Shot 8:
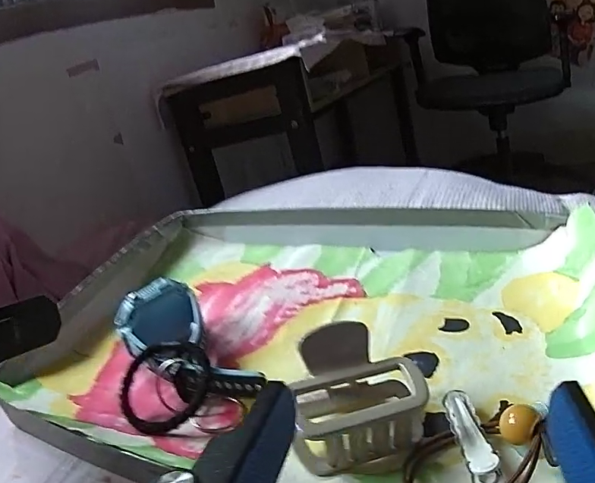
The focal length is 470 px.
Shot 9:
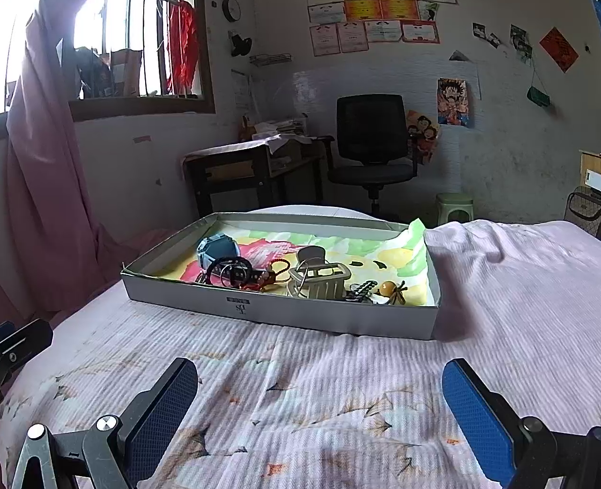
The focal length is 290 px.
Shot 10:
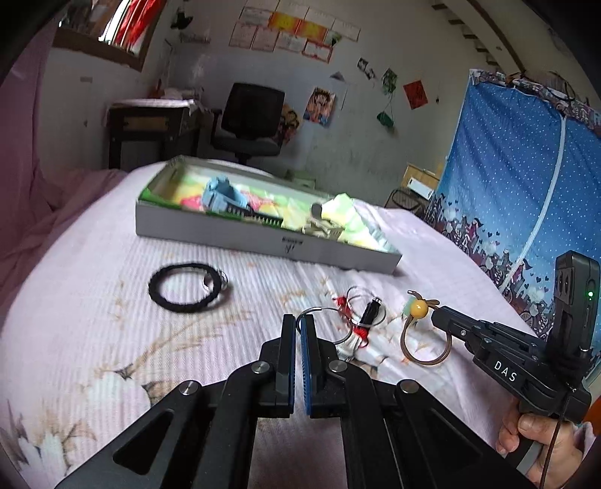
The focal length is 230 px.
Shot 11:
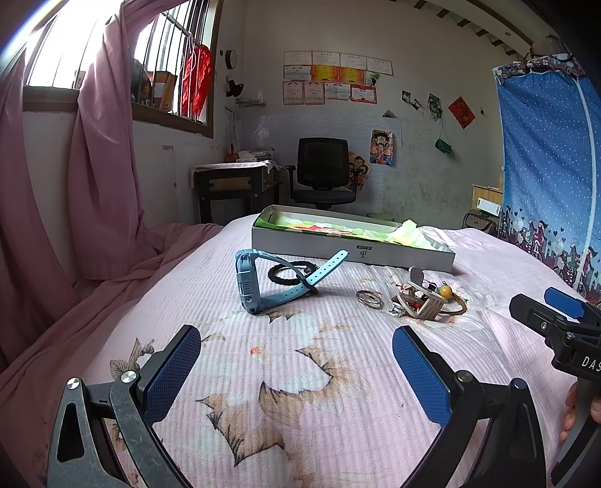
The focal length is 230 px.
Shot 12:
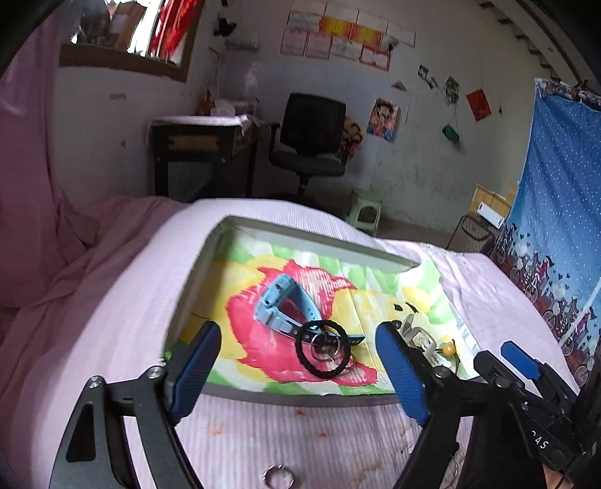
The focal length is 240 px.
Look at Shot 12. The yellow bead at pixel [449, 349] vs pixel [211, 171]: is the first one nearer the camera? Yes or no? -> yes
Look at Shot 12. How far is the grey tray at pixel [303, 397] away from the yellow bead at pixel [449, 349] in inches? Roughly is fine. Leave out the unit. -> 8
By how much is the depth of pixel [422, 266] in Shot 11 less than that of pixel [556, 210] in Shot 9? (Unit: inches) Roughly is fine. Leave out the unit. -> 56
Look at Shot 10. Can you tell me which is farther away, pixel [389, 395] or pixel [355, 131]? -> pixel [355, 131]
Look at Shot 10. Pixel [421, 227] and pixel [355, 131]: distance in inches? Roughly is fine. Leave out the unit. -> 74
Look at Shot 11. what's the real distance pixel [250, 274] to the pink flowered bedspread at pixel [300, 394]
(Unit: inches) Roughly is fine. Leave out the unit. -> 4
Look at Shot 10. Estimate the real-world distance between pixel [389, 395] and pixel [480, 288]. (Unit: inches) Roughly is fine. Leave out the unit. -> 21
